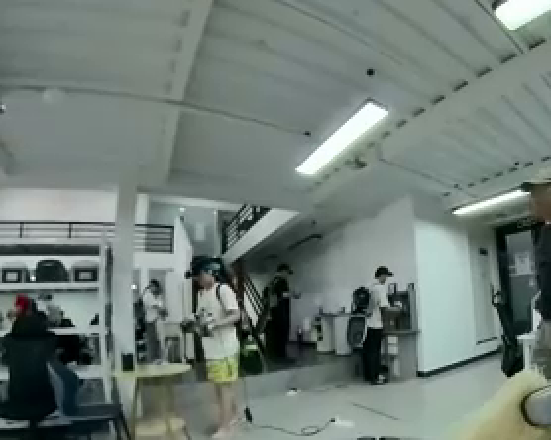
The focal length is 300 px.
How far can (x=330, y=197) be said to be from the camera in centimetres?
451.7

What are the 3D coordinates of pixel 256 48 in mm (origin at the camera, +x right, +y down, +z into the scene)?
(-183, -1220, 2162)

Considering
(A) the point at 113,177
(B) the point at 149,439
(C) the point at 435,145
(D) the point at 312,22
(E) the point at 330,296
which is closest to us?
(D) the point at 312,22

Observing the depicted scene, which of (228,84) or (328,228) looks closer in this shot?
(228,84)

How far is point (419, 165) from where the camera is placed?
3.549 metres

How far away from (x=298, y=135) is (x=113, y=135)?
185.3 cm

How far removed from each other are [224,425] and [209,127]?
2.782 meters

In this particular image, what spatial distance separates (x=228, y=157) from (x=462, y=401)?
3.742 meters

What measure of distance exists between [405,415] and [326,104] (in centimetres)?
297.2

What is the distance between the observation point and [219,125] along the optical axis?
3.076 metres

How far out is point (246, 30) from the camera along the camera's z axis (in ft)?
6.609

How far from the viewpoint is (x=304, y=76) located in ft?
7.830

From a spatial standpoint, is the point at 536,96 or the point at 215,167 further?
the point at 215,167

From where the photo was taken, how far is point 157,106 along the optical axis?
265.0 cm

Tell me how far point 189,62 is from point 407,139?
1.992m

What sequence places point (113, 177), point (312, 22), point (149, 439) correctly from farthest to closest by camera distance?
point (113, 177) > point (149, 439) > point (312, 22)

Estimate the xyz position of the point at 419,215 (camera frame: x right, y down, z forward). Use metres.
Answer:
(2.079, -0.140, 4.119)

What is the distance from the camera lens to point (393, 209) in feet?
14.472

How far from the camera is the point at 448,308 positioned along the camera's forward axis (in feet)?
12.681

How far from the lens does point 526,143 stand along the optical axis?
2.694 m

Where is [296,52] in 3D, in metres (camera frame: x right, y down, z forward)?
(0.094, -1.218, 2.171)

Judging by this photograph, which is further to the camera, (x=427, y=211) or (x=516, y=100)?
(x=427, y=211)

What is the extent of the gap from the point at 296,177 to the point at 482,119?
2358mm
